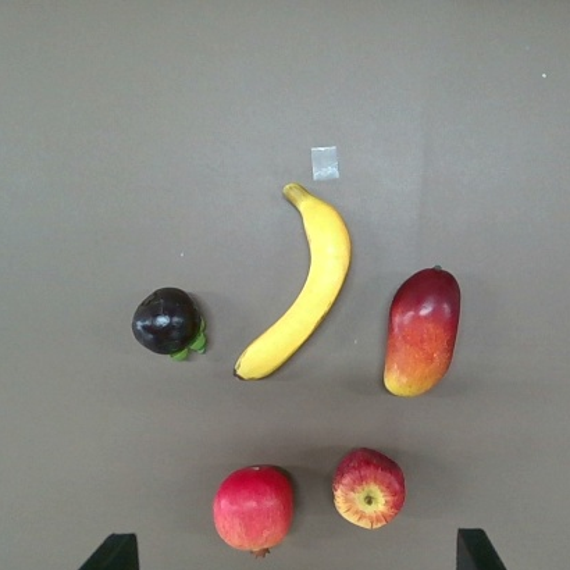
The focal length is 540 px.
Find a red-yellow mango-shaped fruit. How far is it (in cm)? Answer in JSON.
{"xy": [424, 309], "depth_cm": 46.9}
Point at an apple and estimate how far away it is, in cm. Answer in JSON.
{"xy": [369, 480], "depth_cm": 48.9}
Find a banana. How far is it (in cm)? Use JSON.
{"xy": [282, 339], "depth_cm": 49.9}
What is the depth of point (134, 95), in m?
0.504
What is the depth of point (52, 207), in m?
0.523
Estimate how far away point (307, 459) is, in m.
0.553
